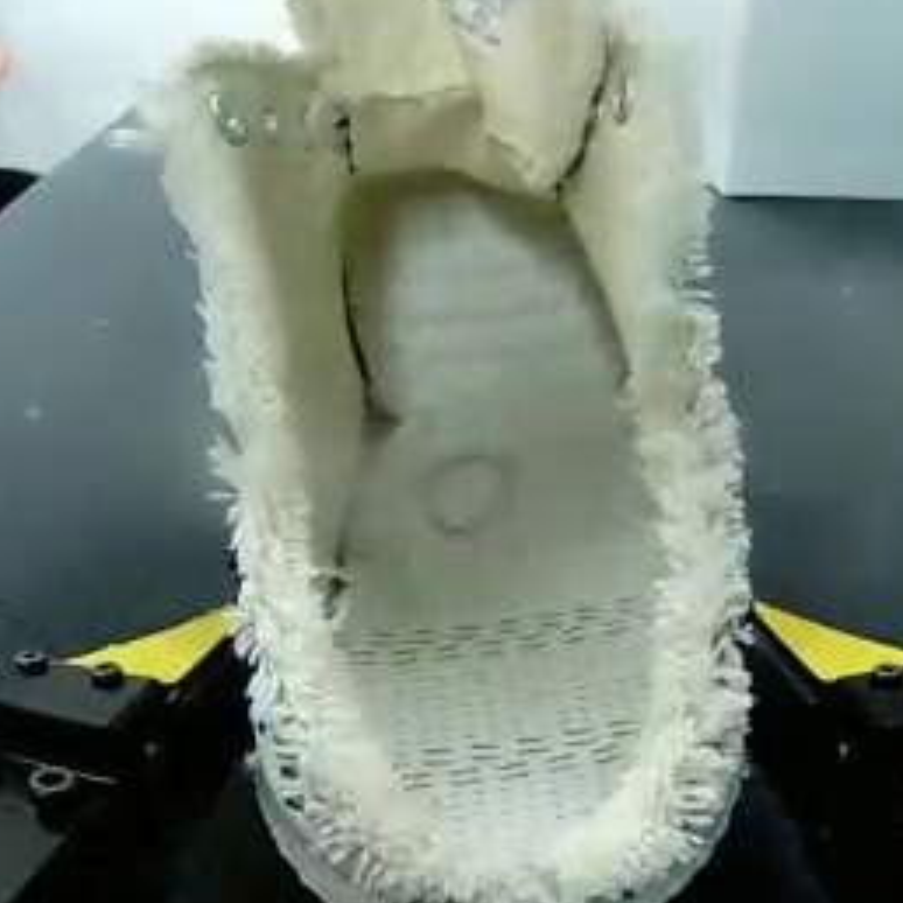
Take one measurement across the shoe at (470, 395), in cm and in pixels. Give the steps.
Physical size ≈ 7.3 cm
Endpoints: (219, 435), (720, 356)
Apparent size = √((720 − 219)² + (435 − 356)²) = 507 px
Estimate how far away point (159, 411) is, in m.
0.191
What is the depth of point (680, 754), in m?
0.070
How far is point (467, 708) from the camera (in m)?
0.110
